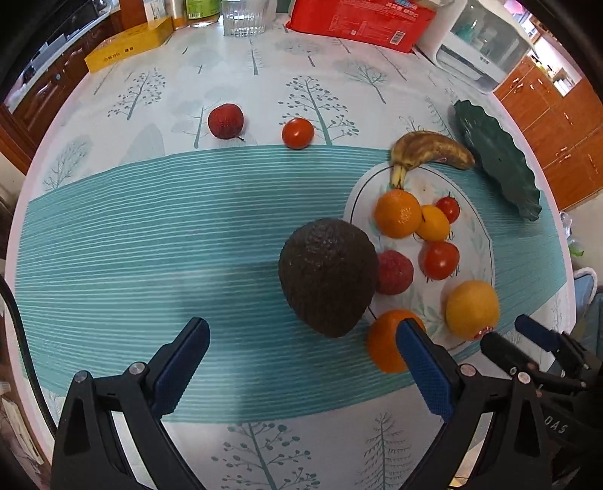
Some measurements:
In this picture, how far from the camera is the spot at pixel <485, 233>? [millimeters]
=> Looks like 218 mm.
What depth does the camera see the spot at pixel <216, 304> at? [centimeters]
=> Maybe 16.1 cm.
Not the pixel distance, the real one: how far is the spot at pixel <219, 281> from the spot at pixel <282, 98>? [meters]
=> 0.217 m or so.
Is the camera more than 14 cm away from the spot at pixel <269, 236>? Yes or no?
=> yes
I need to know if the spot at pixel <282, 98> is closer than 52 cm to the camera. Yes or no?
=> yes
